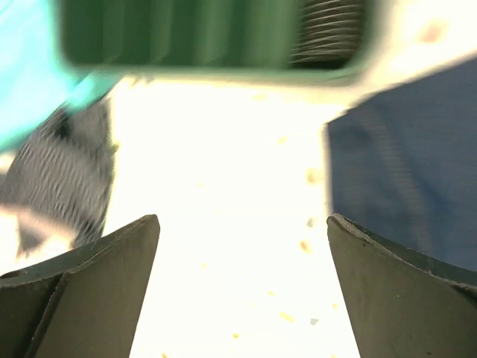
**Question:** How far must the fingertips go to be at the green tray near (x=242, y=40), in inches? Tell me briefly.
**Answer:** 8.5 inches.

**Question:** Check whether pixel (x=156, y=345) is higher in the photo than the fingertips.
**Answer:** No.

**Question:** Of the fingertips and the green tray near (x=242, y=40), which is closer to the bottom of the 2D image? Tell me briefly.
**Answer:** The fingertips are closer to the bottom edge than the green tray near (x=242, y=40).

